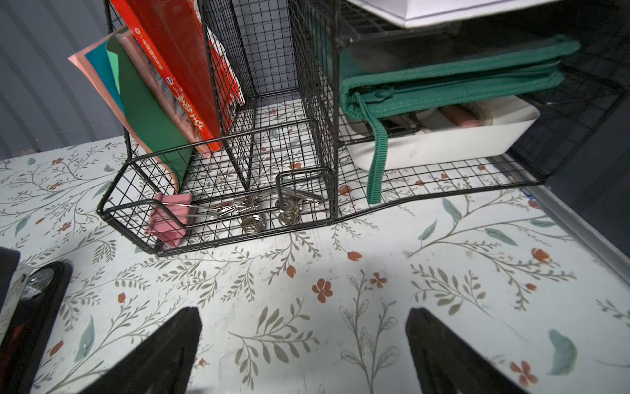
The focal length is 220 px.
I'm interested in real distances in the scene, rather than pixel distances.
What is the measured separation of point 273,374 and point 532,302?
205 millimetres

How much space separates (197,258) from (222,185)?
9.0 cm

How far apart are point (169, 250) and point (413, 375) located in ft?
0.78

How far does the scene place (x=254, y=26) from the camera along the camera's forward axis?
1.309 ft

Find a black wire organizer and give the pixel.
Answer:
(238, 171)

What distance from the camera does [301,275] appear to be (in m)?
0.20

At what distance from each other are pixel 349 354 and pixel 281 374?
51 mm

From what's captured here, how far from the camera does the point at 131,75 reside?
0.713 ft

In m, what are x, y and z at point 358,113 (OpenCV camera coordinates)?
(0.043, -0.059, 0.175)

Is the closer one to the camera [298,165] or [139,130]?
[139,130]

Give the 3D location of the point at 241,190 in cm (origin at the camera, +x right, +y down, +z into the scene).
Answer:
(-7.8, -0.3, 27.2)

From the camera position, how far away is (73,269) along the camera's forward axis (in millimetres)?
235

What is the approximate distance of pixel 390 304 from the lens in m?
0.18

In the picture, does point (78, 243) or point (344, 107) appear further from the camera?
point (78, 243)

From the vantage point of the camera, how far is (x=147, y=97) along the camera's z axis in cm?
23.3

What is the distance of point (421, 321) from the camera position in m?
0.09

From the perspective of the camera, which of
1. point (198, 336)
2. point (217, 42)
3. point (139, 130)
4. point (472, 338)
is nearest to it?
point (198, 336)

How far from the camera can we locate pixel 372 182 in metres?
0.18
